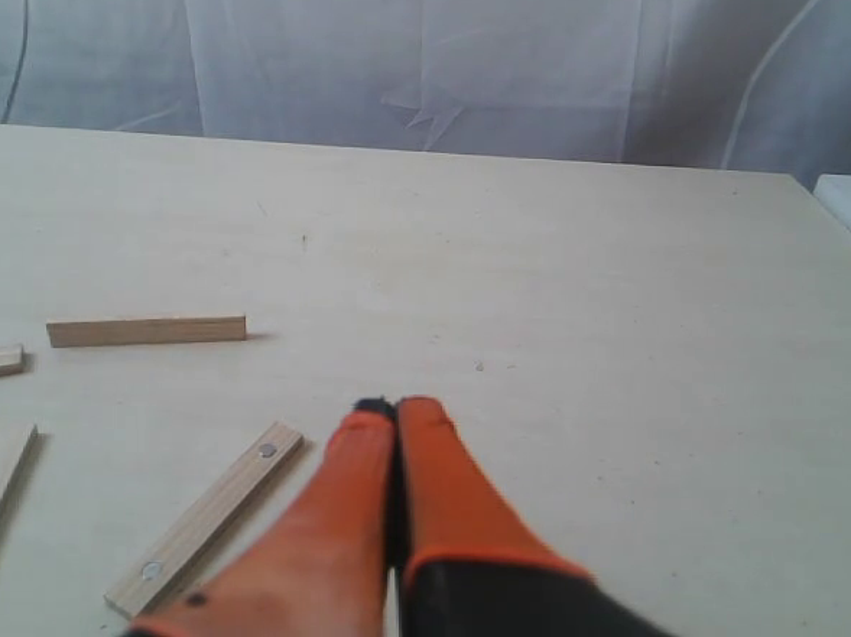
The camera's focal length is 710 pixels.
Q1. Camera-to-level stick seen at (148, 328) range?
A1. 41.9 cm

Q2. How far forward must the end effector still travel before its fingertips draw level with the dotted stick seen at (204, 520)?
A2. 15.7 cm

Q3. sideways move needed to align with the level stick seen at (148, 328)?
A3. 14.5 cm to the left

Q4. What lateral and vertical jog brings the TCP onto the line toward the dotted stick seen at (204, 520)?
A4. 8.5 cm to the left / 14.7 cm down

